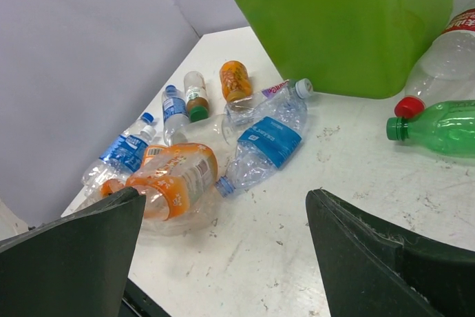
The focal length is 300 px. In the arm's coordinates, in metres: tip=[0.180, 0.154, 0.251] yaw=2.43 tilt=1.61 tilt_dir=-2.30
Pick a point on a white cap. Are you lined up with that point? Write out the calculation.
White cap: pixel (303, 87)
Going straight down, the gripper lands at: (350, 314)
Error right in the image ≈ 0.023 m, after correcting for the viewing angle (in raw pixels, the point is left of the landing spot)
Error up in the image ≈ 0.344 m
Image right, in the arm's axes = (cos(yaw), sin(yaw)) = (cos(2.43), sin(2.43)) = (-0.757, 0.653)
Image up, in the arm's axes = (-sin(yaw), cos(yaw)) = (-0.653, -0.757)
Move = error right · image right + error up · image up = 0.023 · (-0.757, 0.653) + 0.344 · (-0.653, -0.757) = (-0.242, -0.245) m
New position = tip + move = (0.180, 0.154) + (-0.242, -0.245) = (-0.062, -0.091) m
Distance to move = √((-0.242)² + (-0.245)²) = 0.344 m
Lined up (within 0.02 m)? 0.344 ≥ 0.02, so no
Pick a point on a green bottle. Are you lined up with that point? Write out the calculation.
Green bottle: pixel (468, 128)
Going straight down, the gripper lands at: (350, 314)
Error right in the image ≈ 0.178 m
Error up in the image ≈ 0.152 m
Image right, in the arm's axes = (cos(yaw), sin(yaw)) = (cos(2.43), sin(2.43)) = (-0.757, 0.653)
Image up, in the arm's axes = (-sin(yaw), cos(yaw)) = (-0.653, -0.757)
Move = error right · image right + error up · image up = 0.178 · (-0.757, 0.653) + 0.152 · (-0.653, -0.757) = (-0.234, 0.001) m
New position = tip + move = (0.180, 0.154) + (-0.234, 0.001) = (-0.054, 0.155) m
Distance to move = √((-0.234)² + 0.001²) = 0.234 m
Lined up (within 0.02 m)? 0.234 ≥ 0.02, so no
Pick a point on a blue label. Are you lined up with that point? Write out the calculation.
Blue label: pixel (269, 135)
Going straight down, the gripper lands at: (350, 314)
Error right in the image ≈ -0.052 m
Error up in the image ≈ 0.268 m
Image right, in the arm's axes = (cos(yaw), sin(yaw)) = (cos(2.43), sin(2.43)) = (-0.757, 0.653)
Image up, in the arm's axes = (-sin(yaw), cos(yaw)) = (-0.653, -0.757)
Move = error right · image right + error up · image up = -0.052 · (-0.757, 0.653) + 0.268 · (-0.653, -0.757) = (-0.136, -0.237) m
New position = tip + move = (0.180, 0.154) + (-0.136, -0.237) = (0.044, -0.083) m
Distance to move = √((-0.136)² + (-0.237)²) = 0.273 m
Lined up (within 0.02 m)? 0.273 ≥ 0.02, so no
